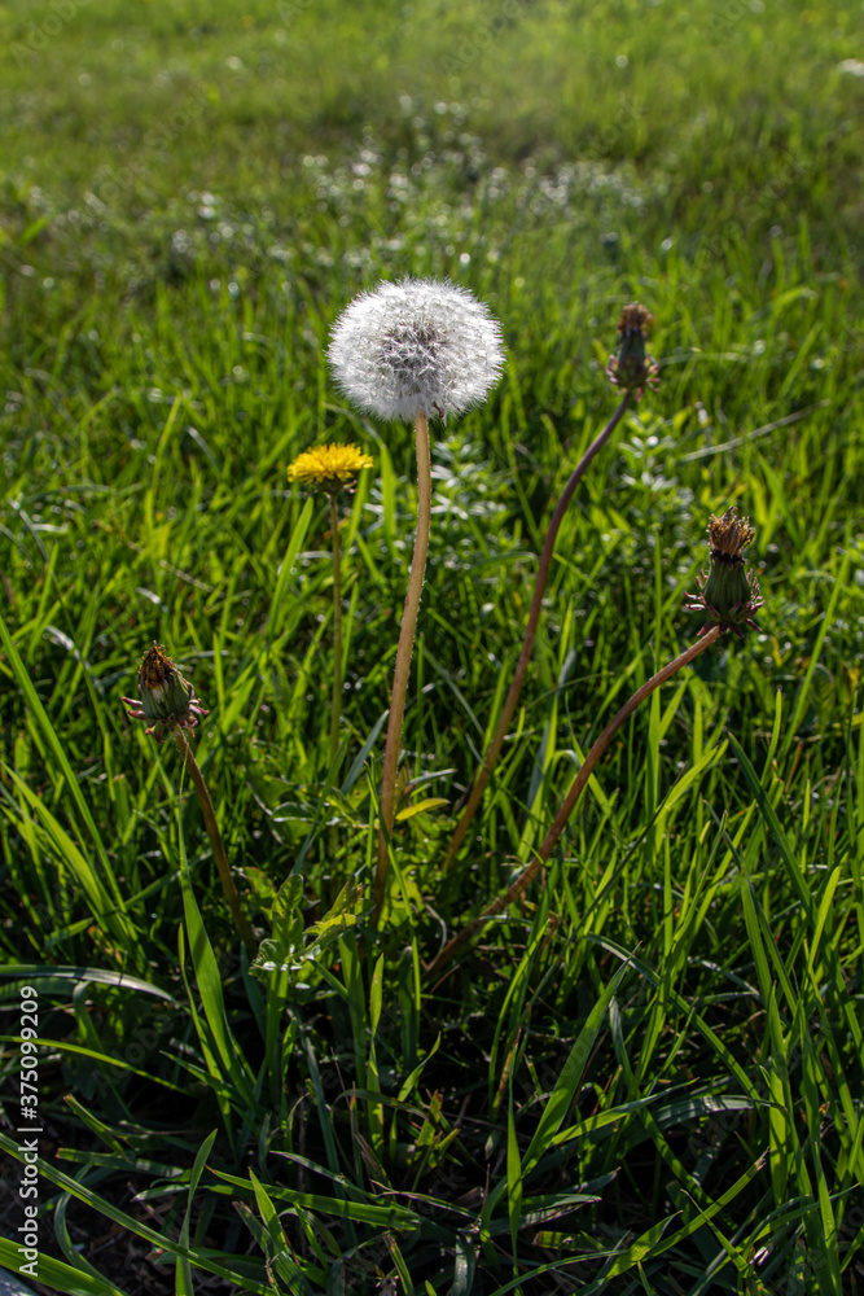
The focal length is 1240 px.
- 8.3 centimetres wide hole, the dandelion seed pass or not
Answer yes or no.
- yes
- I'm curious how long the yellow dandelion flower is. No need to be exact. Don't use digits.
- three centimetres
